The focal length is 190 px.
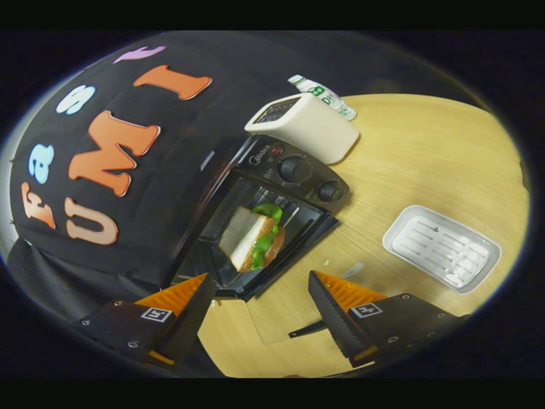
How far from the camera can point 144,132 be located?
1.608ft

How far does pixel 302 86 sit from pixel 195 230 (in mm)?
390

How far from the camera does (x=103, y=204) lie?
50.5cm

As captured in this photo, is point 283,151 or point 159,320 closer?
point 159,320

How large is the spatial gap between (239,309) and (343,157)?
446 mm

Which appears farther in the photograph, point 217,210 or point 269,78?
point 269,78

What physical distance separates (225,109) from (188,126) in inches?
5.96

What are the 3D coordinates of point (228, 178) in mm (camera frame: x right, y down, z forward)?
(-47, -32, 194)

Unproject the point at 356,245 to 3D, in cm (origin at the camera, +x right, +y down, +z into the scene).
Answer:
(12.2, 6.6, 24.3)

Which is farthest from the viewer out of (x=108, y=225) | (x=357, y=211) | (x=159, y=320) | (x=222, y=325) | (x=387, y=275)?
(x=108, y=225)

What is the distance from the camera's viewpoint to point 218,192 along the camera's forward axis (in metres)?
0.199

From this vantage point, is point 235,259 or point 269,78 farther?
point 269,78

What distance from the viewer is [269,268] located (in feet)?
1.038

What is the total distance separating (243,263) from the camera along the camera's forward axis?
0.831ft

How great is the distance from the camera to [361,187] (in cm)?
27.8

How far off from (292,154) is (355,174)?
0.519 ft

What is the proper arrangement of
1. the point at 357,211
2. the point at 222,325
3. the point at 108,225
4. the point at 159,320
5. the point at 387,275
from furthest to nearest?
the point at 108,225, the point at 222,325, the point at 357,211, the point at 387,275, the point at 159,320

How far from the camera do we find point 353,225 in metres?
0.261

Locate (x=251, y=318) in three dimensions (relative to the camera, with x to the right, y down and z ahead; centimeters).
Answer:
(-4.1, 27.7, 32.3)

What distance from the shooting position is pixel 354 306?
81 mm

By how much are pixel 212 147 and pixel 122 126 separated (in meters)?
0.368

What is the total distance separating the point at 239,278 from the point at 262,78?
757mm

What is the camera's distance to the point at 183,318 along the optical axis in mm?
72
